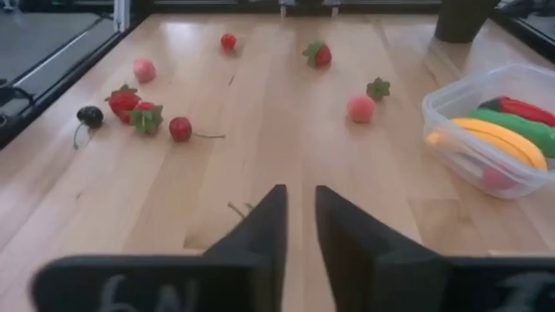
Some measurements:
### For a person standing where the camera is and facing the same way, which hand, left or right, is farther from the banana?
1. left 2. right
1

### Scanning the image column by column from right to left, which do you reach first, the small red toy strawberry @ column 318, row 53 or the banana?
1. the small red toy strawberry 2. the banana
2

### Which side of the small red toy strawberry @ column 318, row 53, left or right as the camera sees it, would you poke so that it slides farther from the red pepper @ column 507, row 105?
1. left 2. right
2

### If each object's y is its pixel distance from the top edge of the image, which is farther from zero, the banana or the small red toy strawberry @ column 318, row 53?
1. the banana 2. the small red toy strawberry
1

